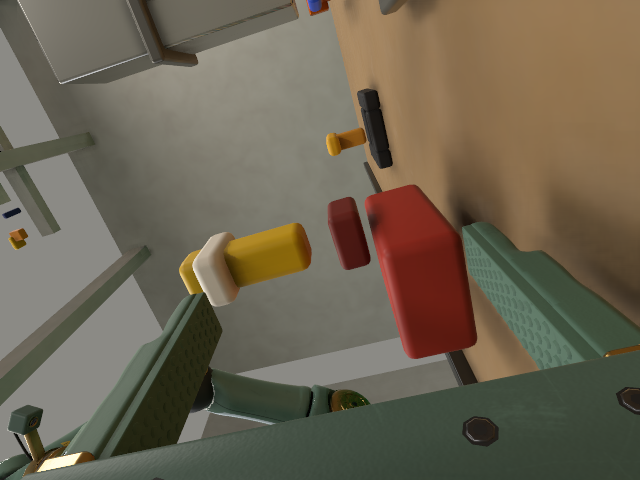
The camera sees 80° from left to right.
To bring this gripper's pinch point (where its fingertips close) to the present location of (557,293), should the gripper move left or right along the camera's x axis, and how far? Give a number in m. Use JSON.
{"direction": "right", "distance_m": 0.051}

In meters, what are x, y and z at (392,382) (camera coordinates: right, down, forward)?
(1.157, 2.275, 6.120)

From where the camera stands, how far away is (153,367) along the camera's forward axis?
0.115 meters

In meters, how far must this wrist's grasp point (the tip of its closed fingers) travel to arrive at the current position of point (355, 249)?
0.068

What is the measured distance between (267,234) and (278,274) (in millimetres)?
25

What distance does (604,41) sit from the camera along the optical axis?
8.8 centimetres

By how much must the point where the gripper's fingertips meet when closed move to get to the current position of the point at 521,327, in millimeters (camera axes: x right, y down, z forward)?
(48, 7, -48)

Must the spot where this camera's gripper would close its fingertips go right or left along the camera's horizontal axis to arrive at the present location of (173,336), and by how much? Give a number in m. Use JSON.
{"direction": "left", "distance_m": 0.055}

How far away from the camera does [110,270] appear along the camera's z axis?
4.752 metres

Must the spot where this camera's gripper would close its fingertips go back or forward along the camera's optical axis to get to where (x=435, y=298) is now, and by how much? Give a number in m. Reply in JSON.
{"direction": "forward", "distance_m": 0.040}

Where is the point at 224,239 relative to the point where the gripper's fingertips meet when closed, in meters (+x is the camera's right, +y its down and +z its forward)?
(-0.066, -0.017, 0.090)

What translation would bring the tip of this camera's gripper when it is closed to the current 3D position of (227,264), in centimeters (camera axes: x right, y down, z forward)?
(-6.1, -0.2, 7.6)

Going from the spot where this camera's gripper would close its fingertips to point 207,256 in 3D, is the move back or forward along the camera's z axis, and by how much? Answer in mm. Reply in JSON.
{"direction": "forward", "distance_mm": 68}

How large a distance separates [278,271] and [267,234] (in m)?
0.024

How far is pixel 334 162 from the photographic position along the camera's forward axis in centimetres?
488.2

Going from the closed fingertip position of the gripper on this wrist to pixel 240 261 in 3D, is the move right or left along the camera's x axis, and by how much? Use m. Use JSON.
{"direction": "left", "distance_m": 0.053}

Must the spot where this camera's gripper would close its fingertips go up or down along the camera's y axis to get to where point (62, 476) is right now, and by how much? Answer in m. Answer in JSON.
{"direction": "down", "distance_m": 0.025}

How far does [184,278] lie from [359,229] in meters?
0.110

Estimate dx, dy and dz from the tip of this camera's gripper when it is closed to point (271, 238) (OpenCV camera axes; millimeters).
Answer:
(-34, -17, 74)

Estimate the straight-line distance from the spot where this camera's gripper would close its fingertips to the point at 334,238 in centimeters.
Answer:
6.7
